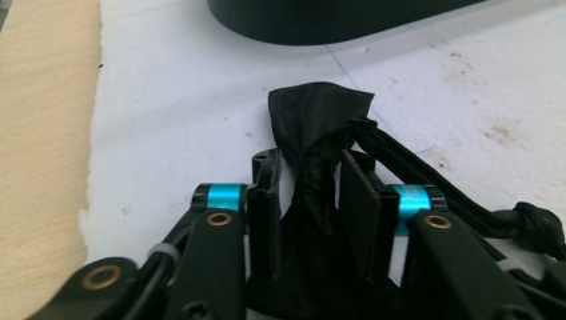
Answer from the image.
As seen in the photo, which lies farther from the camera: the tray at (x=334, y=20) or the cloth at (x=321, y=114)? Answer: tray
Which is closer: the spot at pixel (x=35, y=155), the spot at pixel (x=345, y=254)? Answer: spot at pixel (x=345, y=254)
Distance between the cloth at (x=321, y=114) and the tray at (x=334, y=20) please
I need it in cm. A rough figure will do. Just the number. Answer: 7
What is the direct line distance between the spot at pixel (x=246, y=92) and the spot at pixel (x=345, y=254)? I need it in cm. A rough figure will do. Just the number. Answer: 10
